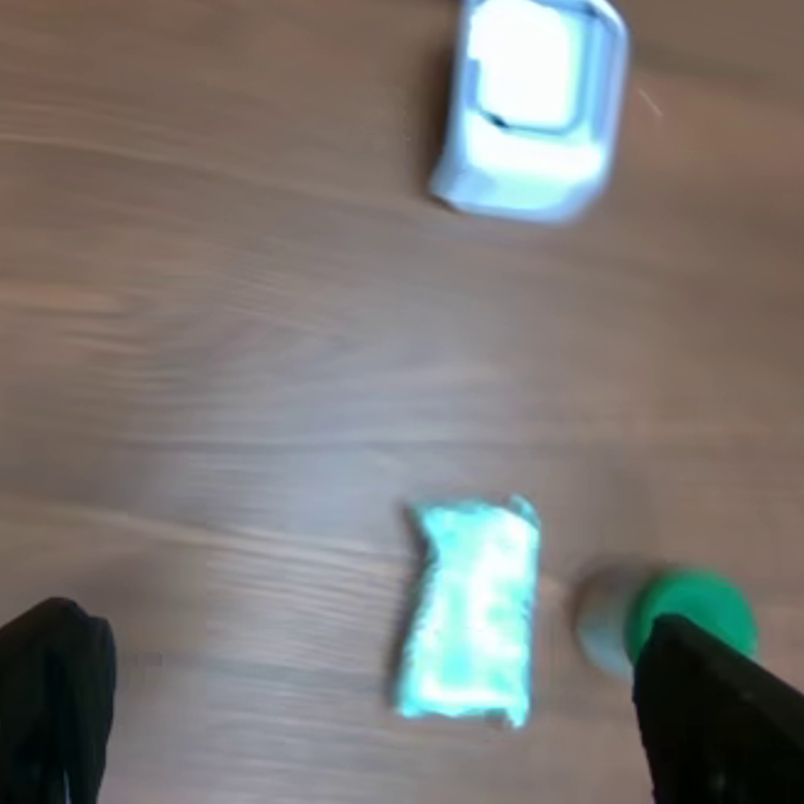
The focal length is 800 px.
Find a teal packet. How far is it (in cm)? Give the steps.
Pixel: (465, 679)
Edges: (462, 716), (481, 503)
Size in the image = sqrt((481 - 462)^2 + (716 - 503)^2) = 214 px
Physical size: about 11.6 cm
Depth = focal length * physical size / size in the image = 800 * 11.6 / 214 = 43.4 cm
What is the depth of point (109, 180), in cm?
48.0
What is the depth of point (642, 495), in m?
0.517
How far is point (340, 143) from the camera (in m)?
0.518
